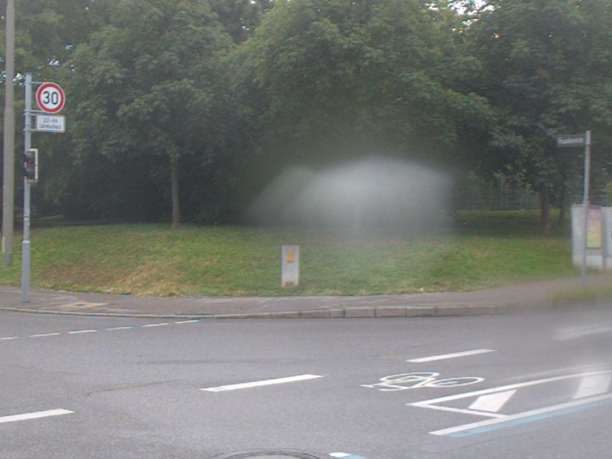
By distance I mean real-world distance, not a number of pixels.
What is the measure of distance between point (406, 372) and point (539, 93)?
17935mm

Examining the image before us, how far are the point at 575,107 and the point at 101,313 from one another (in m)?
13.9

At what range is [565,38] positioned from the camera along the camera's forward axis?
28.8m

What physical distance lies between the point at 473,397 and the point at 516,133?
19.8 metres

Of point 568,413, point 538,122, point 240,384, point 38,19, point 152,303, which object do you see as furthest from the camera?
point 38,19

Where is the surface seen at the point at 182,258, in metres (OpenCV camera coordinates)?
(-2.89, 0.64, 24.64)

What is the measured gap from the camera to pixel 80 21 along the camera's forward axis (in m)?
37.2

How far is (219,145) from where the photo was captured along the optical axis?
1199 inches

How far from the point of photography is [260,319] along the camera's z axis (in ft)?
59.2

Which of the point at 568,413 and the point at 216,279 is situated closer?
the point at 568,413

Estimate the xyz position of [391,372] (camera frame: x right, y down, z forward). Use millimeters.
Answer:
(902, 1443, 11234)

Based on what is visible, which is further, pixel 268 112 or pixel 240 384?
pixel 268 112

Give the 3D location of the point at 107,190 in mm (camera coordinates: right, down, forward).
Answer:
(-7800, -1433, 41125)

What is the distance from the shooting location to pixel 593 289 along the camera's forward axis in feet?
68.5

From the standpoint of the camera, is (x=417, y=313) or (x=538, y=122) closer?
(x=417, y=313)

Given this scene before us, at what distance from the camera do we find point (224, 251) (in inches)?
965

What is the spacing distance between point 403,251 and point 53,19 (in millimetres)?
16300

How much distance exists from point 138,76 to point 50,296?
29.8 ft

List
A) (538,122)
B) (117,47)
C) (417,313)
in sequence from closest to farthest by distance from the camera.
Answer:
1. (417,313)
2. (538,122)
3. (117,47)

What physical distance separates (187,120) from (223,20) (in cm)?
356

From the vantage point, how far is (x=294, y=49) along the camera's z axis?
2546 centimetres

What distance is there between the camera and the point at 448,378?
10675 mm

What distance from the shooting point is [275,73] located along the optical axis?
93.7 feet
